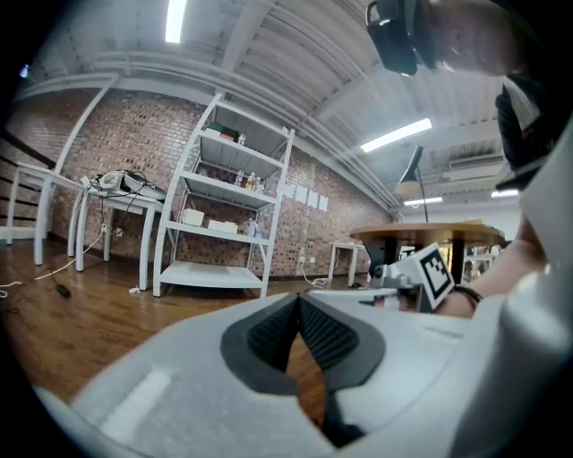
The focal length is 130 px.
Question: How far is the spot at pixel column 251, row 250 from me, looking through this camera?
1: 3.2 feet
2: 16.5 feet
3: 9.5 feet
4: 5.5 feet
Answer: 4: 5.5 feet

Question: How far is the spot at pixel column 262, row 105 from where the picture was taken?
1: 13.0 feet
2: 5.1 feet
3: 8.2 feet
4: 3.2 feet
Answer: 2: 5.1 feet

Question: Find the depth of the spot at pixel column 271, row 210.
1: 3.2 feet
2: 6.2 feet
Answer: 2: 6.2 feet

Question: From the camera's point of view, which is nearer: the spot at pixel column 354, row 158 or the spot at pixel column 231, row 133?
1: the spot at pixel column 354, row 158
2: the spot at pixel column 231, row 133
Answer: 2: the spot at pixel column 231, row 133

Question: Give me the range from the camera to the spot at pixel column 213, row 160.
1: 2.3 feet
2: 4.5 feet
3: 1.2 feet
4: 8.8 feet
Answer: 2: 4.5 feet

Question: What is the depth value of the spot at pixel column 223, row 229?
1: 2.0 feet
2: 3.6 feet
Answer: 2: 3.6 feet

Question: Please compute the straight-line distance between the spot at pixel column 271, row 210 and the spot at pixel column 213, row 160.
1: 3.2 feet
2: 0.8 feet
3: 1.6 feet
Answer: 1: 3.2 feet

